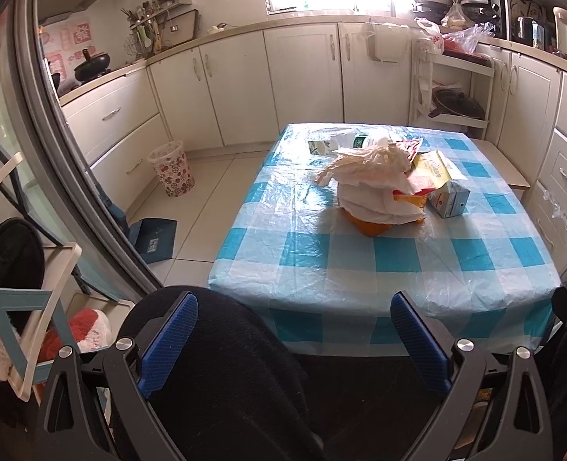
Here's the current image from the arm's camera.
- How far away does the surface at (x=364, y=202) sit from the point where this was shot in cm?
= 25.9
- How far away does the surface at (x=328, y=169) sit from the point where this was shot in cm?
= 27.8
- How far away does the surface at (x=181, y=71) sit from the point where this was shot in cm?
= 105.5
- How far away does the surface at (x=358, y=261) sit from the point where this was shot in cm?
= 26.4
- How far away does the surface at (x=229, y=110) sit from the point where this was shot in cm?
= 122.6
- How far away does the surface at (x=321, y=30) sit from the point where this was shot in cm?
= 84.0
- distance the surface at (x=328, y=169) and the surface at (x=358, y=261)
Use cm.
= 11.4
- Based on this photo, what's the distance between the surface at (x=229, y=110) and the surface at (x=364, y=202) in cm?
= 123.0
